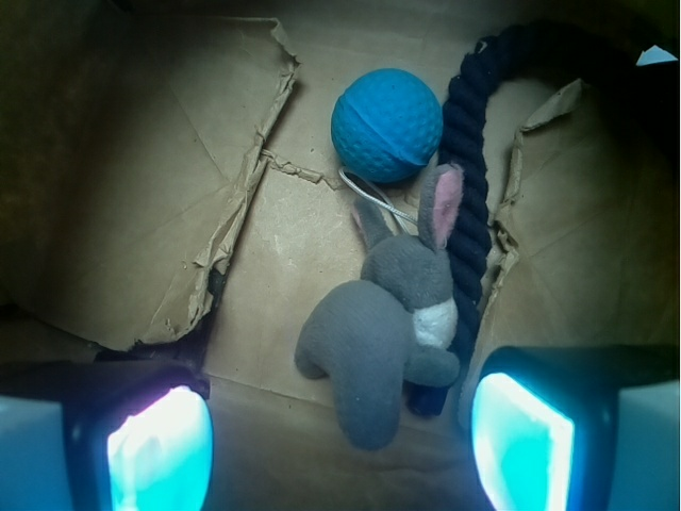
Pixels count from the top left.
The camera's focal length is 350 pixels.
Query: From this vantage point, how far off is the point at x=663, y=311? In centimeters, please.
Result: 12.3 centimeters
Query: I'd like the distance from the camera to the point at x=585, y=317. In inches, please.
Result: 5.2 inches
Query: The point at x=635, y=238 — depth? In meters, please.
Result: 0.130 meters
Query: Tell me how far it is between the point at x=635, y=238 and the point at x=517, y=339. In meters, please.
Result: 0.063 meters
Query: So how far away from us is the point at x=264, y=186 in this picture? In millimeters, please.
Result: 148 millimeters
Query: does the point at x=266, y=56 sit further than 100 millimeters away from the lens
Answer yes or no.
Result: Yes
